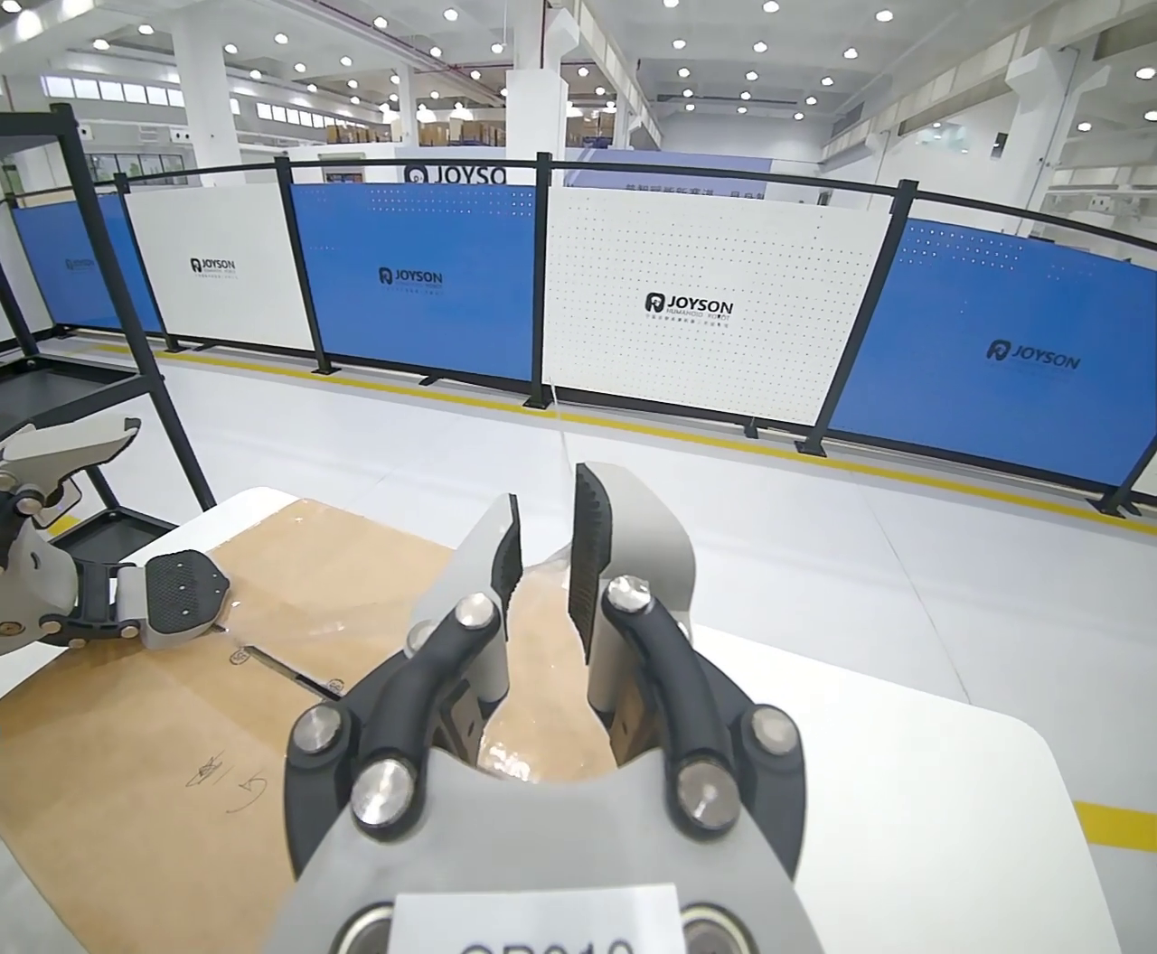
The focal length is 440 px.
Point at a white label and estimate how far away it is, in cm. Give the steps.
Pixel: (636, 919)
Opposite edges: (393, 919), (680, 919)
Size in pixels = 680 - 393 = 287 px
True size ≈ 3.4 cm
Depth = focal length × true size / size in pixels = 440 × 3.4 / 287 = 5.2 cm
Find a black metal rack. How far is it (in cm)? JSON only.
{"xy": [78, 392], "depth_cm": 57.6}
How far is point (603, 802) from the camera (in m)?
0.060
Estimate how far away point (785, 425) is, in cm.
226.4
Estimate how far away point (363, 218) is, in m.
2.237
